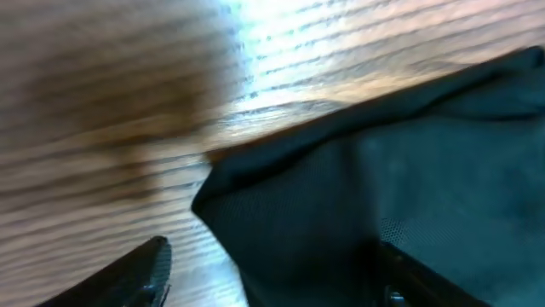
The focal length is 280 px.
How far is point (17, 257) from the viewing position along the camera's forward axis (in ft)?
0.339

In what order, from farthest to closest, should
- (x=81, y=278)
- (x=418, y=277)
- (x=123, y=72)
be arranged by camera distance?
(x=81, y=278) > (x=123, y=72) > (x=418, y=277)

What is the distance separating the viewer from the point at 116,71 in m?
0.091

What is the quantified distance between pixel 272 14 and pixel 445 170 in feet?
0.336

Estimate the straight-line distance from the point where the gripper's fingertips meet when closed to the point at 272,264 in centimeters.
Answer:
2.3

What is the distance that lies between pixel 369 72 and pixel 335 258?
0.080 m

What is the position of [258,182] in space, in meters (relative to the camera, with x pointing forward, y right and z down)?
(0.113, -0.006, 0.011)

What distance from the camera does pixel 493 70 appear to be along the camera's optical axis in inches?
5.08

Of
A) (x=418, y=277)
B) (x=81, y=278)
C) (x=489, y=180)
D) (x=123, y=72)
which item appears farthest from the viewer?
(x=489, y=180)

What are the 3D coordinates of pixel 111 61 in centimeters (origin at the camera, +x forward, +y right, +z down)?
(9.0, -5.3, -3.0)

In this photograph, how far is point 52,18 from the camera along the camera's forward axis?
0.269 ft

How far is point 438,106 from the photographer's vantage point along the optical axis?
125mm

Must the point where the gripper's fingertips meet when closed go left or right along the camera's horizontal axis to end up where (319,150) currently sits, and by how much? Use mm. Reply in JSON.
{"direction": "right", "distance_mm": 20}

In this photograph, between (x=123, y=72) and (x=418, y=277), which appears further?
(x=123, y=72)

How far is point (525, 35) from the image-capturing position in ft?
0.427

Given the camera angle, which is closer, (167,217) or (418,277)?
(418,277)

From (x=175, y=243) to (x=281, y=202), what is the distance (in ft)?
0.164

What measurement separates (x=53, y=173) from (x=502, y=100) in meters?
0.190

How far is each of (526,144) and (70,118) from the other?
0.638ft

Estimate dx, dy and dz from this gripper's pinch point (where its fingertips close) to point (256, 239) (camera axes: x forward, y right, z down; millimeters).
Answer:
(17, -6, 1)

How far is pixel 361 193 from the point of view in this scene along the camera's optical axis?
0.380 ft

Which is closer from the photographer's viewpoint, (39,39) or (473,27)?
(39,39)

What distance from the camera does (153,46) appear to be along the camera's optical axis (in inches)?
3.61

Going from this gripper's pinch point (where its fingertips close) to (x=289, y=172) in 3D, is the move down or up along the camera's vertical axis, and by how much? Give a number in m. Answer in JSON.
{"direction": "up", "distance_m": 0.026}

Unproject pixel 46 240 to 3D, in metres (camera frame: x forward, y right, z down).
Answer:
(0.104, -0.087, 0.033)

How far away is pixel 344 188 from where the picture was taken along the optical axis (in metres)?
0.114

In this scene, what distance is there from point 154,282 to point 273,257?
47mm
